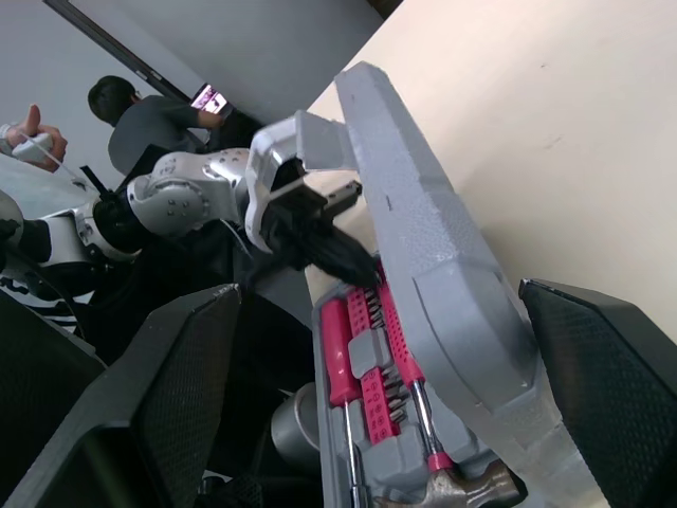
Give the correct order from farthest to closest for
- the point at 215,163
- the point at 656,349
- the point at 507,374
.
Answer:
the point at 215,163 > the point at 507,374 > the point at 656,349

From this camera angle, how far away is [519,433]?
0.101 metres

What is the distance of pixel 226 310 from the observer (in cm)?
9.2

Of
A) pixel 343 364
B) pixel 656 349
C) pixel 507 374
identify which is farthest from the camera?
pixel 343 364

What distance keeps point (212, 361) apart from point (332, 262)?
20.5cm

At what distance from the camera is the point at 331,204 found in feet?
1.005

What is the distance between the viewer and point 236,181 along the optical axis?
347 mm

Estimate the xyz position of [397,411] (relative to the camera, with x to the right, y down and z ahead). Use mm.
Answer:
(33, 84, 227)

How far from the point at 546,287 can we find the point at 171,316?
0.241 feet

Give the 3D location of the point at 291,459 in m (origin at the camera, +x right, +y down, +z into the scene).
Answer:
(-0.042, 0.184, 0.377)

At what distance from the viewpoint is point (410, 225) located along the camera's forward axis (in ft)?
0.369

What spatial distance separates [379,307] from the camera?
28.6 cm

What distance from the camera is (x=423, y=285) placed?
0.316ft

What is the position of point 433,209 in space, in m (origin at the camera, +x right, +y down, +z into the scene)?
(0.026, -0.013, 0.111)

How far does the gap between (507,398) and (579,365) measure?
0.063ft

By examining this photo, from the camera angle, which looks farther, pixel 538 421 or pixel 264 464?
pixel 264 464

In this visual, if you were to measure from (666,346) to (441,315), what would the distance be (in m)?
0.039

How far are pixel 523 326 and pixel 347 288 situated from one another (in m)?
0.228

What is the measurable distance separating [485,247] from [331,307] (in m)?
0.218

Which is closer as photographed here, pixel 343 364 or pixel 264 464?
pixel 343 364

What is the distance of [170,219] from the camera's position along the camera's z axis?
371mm

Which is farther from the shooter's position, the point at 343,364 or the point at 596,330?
the point at 343,364

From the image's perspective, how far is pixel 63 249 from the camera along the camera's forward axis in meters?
0.359
